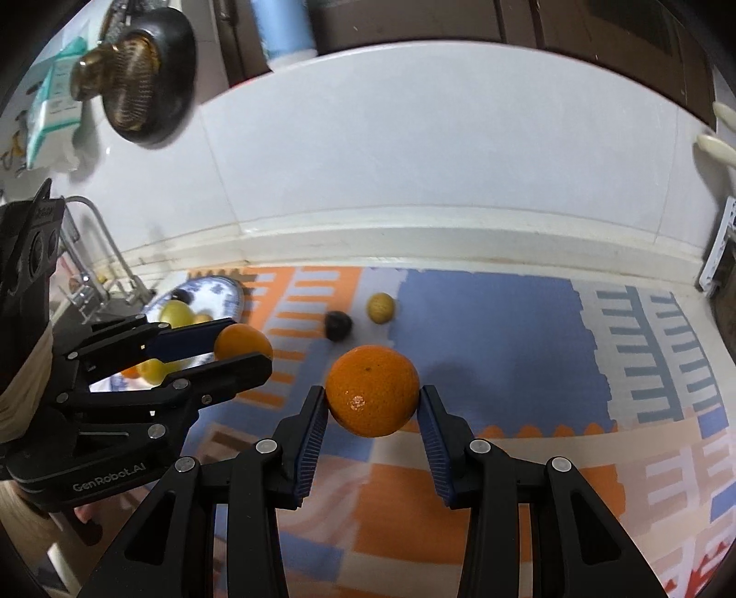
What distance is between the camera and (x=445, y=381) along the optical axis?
20.8cm

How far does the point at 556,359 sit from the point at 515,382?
47mm

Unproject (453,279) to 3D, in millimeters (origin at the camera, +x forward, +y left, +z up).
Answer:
(288, -85, 38)

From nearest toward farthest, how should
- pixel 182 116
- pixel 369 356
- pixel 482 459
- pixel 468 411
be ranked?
1. pixel 482 459
2. pixel 369 356
3. pixel 468 411
4. pixel 182 116

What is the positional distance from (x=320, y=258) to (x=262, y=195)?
0.380 ft

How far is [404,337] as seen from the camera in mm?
246

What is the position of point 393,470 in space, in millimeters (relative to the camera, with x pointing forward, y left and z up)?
(164, -13, -99)

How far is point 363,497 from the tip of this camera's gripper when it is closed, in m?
0.081

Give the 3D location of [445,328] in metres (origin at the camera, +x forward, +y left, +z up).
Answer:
(0.245, -0.065, -0.011)

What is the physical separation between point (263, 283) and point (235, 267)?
0.081 metres

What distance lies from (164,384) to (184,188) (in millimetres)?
384

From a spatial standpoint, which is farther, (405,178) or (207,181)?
(207,181)

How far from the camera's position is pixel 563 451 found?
147 mm

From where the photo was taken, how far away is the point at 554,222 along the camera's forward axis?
0.263 metres

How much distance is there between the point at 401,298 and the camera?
282mm

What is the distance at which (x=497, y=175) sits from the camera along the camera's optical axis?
0.827ft

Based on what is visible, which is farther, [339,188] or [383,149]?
[339,188]

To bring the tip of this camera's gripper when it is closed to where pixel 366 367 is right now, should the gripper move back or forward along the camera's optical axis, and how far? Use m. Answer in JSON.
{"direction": "back", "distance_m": 0.020}

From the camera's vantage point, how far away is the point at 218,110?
24.1 centimetres

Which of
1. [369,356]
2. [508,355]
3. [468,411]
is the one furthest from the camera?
[508,355]

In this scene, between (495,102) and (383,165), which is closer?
(495,102)

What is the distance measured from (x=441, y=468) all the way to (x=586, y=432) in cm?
16.0

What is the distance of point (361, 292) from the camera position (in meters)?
0.296

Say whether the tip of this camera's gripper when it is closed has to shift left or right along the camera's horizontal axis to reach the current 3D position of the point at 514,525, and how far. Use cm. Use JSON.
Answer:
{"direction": "right", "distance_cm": 3.0}

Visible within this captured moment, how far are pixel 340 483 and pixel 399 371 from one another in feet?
0.351

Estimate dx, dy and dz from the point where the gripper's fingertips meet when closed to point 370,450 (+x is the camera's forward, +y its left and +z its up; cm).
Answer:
(4.7, 0.3, -5.4)

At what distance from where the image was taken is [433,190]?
0.283m
